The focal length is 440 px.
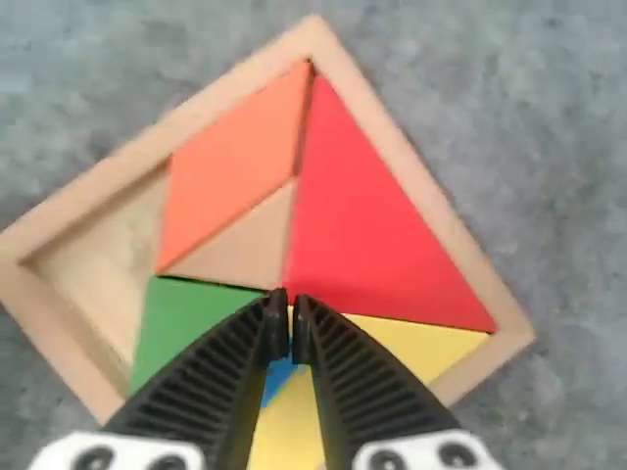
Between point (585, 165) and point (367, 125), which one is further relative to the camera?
point (585, 165)

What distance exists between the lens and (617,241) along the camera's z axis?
16.0 centimetres

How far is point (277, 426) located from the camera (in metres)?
0.14

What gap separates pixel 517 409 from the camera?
0.16 metres

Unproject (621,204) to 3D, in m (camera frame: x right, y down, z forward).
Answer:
(0.112, -0.009, 0.160)

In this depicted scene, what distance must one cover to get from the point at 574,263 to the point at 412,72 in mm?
88

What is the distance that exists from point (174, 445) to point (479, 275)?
0.337ft

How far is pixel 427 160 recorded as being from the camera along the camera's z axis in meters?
0.15

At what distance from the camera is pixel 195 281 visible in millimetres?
132

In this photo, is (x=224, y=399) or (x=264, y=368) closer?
(x=224, y=399)

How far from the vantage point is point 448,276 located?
0.14m

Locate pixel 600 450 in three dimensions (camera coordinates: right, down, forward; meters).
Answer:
(0.106, 0.080, 0.160)

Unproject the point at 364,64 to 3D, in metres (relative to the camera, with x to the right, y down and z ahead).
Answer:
(0.018, -0.053, 0.143)

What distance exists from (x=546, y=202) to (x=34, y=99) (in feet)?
0.55

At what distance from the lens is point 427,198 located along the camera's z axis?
137 mm

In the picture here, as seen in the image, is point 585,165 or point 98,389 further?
point 585,165

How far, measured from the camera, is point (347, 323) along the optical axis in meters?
0.11

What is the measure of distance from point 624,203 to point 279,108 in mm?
128

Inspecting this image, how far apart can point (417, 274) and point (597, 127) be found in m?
0.09

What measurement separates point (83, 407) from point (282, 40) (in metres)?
0.13

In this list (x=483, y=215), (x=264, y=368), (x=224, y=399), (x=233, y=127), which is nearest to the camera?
(x=224, y=399)

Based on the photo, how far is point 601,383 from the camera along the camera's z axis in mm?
159

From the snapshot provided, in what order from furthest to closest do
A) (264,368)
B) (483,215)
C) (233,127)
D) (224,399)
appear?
(483,215) → (233,127) → (264,368) → (224,399)
